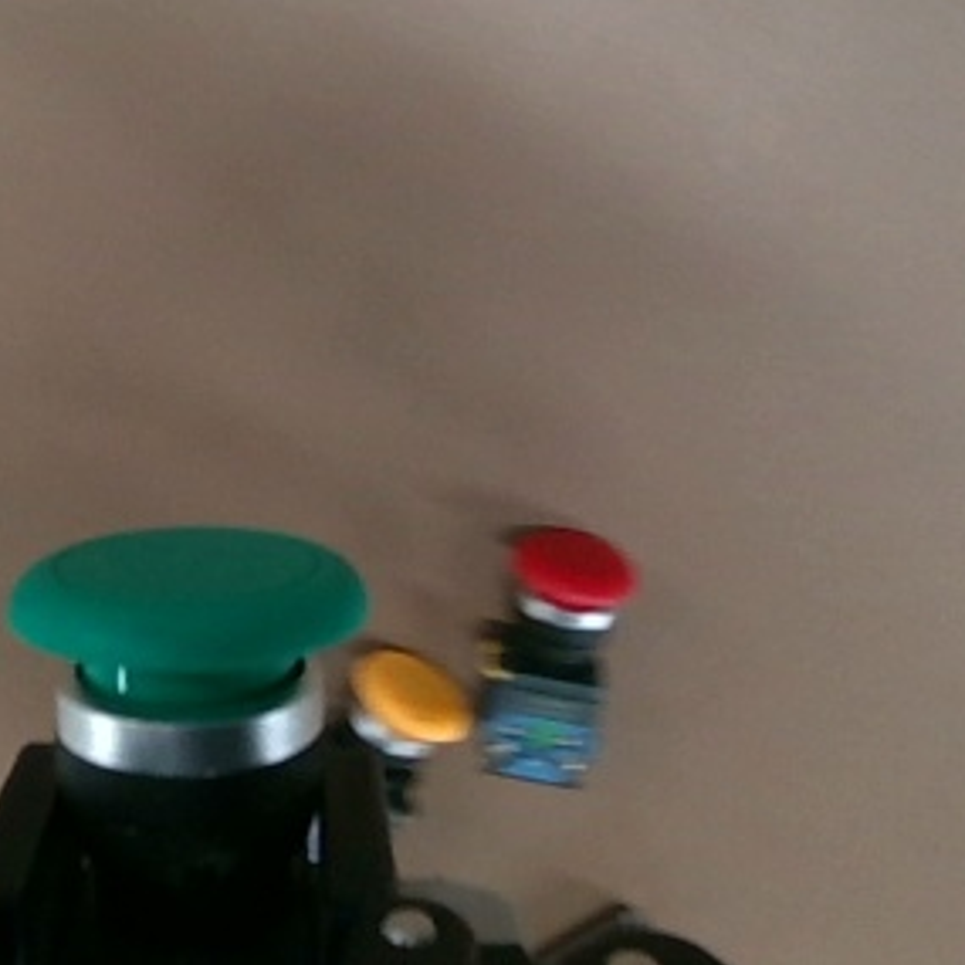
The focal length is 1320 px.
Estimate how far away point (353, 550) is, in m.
0.44
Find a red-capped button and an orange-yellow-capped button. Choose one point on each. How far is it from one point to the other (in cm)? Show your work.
Red-capped button: at (573, 570), depth ≈ 40.7 cm
Orange-yellow-capped button: at (401, 689), depth ≈ 42.6 cm
Offset in the image plane ≈ 6.7 cm
Depth offset = 42.6 - 40.7 = 1.9 cm
Straight-line distance = √(offset in the image plane² + depth offset²) = √(6.7² + 1.9²) = 7.0 cm
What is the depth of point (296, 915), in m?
0.14
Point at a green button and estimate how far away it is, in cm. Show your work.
Pixel: (184, 621)
Edges: (11, 623), (363, 623)
Size in the image = 363 - 11 = 352 px
True size ≈ 4.0 cm
Depth = focal length × true size / size in the image = 1320 × 4.0 / 352 = 15.0 cm
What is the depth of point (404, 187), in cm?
40.0
